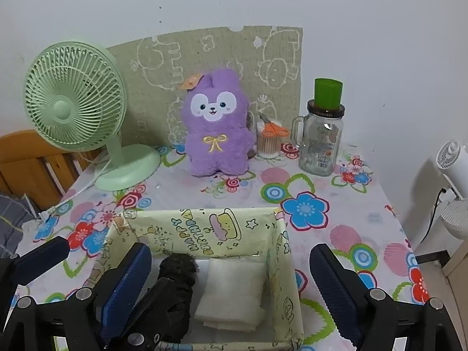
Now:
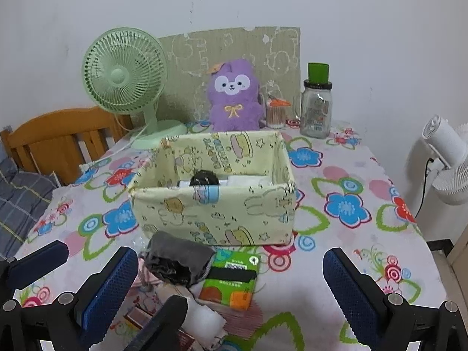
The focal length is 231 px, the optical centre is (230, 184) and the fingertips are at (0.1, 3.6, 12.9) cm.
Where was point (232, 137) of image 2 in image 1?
[212, 217]
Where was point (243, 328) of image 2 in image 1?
out of view
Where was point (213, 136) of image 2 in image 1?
[184, 216]
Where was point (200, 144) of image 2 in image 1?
[168, 225]
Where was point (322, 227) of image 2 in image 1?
[326, 331]
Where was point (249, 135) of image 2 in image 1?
[236, 215]
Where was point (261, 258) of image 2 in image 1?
out of view
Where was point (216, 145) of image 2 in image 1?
[189, 226]
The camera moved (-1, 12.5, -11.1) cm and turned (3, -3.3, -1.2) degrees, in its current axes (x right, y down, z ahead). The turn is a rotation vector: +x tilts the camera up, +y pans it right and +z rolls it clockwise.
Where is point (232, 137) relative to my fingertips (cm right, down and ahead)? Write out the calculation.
Same point in image 1: (212, 217)
Lens distortion: small
With the camera's turn undone = (212, 217) rotated by (-3, 3.3, 1.2) degrees = (224, 229)
Disparity in y = 229 - 137 = 92 px
Pixels from centre = 229 - 184 = 45 px
Depth = (focal length * move down - pixels from centre * move ahead) / disparity = (231 * 12.5 - 45 * (-11.1)) / 92 = (2887.5 - (-499.5)) / 92 = 3387 / 92 = 36.8 cm
Right of the camera = (x - centre x) * depth / focal length = (232 - 230) * 36.8 / 231 = 0.3 cm
Down from the camera = (y - centre y) * depth / focal length = (137 - 184) * 36.8 / 231 = -7.5 cm
Offset = (right, down, depth) - fingertips = (0.3, -7.5, 36.8) - (0.1, 3.6, 12.9) = (0.2, -11.1, 23.9) cm
Between the fingers? no
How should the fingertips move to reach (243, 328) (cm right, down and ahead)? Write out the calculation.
Same point in image 1: out of view, so can't triangulate
Depth by eye ~ 20.5 cm
Right of the camera ~ 1.4 cm
Down from the camera ~ 14.9 cm
Offset = (right, down, depth) - fingertips = (1.4, 14.9, 20.5) - (0.1, 3.6, 12.9) = (1.3, 11.3, 7.6) cm
Between the fingers? no
